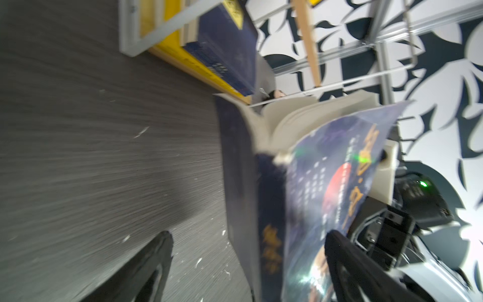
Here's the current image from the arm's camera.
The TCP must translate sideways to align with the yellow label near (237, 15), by fourteen millimetres to the left.
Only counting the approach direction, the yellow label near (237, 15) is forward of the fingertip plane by three hundred millimetres.
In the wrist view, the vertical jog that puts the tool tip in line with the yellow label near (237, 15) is one hundred forty-five millimetres up.
